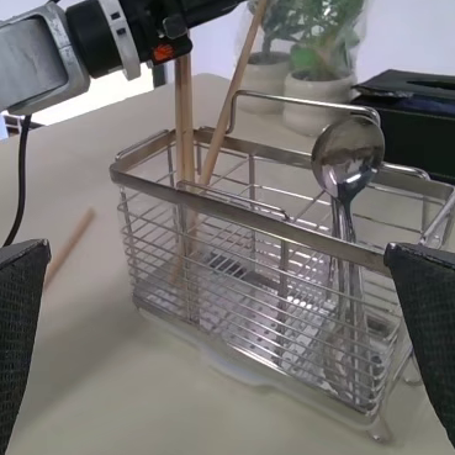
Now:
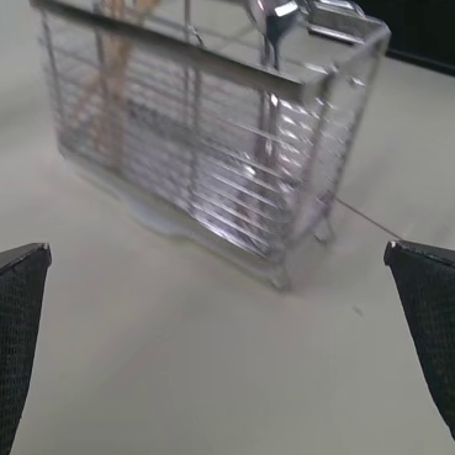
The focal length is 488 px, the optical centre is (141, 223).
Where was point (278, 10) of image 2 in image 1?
[347, 179]
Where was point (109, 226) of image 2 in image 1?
[193, 379]
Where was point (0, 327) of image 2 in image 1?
on the gripper
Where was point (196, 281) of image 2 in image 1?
[292, 438]
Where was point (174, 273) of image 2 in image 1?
[267, 429]
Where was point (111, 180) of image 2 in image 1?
[188, 330]
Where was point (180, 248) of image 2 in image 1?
[268, 400]
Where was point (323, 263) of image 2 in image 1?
[418, 410]
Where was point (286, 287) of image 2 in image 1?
[387, 440]
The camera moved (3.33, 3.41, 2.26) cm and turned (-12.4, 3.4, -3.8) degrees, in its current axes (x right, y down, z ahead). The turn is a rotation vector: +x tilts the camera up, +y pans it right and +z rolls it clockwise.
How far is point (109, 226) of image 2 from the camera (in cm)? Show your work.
Match in image 1: (193, 379)
Lens distortion: small
Corrected for the turn = (193, 379) rotated by (12.4, -3.4, 3.8) degrees = (156, 270)
Shift in x = 156 − 109 = 47 px
Pixels from centre = 156 − 141 = 15 px
Depth = (focal length × move right − pixels from centre × move ahead) ÷ shift = (488 × 3.33 − 15 × 2.26) ÷ 47 = (1625.04 − 33.9) ÷ 47 = 1591.14 ÷ 47 = 33.9 cm
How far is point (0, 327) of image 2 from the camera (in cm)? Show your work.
Match in image 1: it moves with the camera, so can't triangulate
Estimated depth ≈ 7.5 cm
